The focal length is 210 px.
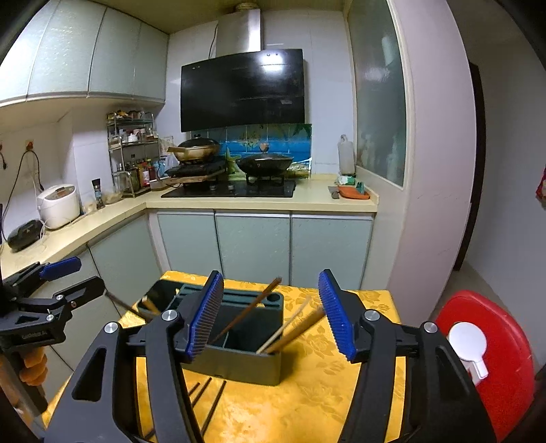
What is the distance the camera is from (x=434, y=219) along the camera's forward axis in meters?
0.562

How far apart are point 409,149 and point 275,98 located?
0.898 meters

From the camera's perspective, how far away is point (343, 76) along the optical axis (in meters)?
1.091

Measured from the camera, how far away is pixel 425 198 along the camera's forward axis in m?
0.545

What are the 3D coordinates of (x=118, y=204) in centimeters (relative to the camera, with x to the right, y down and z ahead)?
(-89.4, -11.1, 99.7)

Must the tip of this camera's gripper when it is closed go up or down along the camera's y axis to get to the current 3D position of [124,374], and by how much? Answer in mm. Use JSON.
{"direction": "down", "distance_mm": 18}

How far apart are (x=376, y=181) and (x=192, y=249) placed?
0.992 m

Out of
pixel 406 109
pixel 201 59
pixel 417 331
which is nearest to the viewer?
pixel 417 331

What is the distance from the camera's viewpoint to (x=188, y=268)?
114.5cm

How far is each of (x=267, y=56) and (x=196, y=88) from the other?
51.6 cm

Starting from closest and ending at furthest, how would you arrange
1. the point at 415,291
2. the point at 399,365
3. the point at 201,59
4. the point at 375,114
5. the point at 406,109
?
1. the point at 399,365
2. the point at 406,109
3. the point at 415,291
4. the point at 375,114
5. the point at 201,59

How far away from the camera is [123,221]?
0.862 metres

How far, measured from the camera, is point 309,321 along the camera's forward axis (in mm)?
211

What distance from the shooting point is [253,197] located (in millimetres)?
992

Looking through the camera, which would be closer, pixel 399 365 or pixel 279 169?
pixel 399 365

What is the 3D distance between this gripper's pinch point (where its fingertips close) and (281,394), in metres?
0.278

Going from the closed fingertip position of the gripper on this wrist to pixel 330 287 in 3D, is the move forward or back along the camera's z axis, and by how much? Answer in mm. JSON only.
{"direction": "back", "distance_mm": 27}

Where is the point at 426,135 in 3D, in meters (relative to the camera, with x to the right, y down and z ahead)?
(0.479, -0.274, 0.473)

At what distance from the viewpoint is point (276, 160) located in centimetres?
102.5

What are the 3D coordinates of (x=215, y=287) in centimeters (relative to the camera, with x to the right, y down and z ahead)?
(-2.9, 3.3, 10.4)

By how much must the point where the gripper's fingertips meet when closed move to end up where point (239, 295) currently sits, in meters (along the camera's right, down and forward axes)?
(-0.046, 0.065, 0.154)

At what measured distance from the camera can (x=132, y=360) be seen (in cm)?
5.9

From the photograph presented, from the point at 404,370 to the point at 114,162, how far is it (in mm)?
1706

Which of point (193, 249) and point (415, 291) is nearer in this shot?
point (415, 291)

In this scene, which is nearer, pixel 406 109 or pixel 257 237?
pixel 406 109

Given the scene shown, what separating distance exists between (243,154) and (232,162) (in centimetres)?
9.9

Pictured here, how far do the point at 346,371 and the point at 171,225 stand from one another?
104.4 cm
